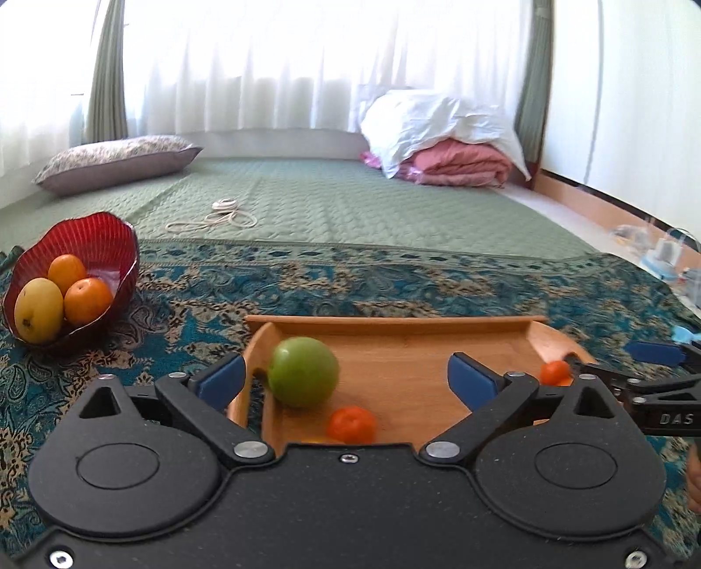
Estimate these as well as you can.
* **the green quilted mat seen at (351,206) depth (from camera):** 84.4 centimeters
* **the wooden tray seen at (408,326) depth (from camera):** 35.5 centimeters
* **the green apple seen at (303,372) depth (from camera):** 23.4 centimeters
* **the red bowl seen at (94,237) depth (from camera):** 35.8 centimeters
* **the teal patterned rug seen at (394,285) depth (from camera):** 47.0 centimeters
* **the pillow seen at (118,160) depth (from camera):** 89.3 centimeters
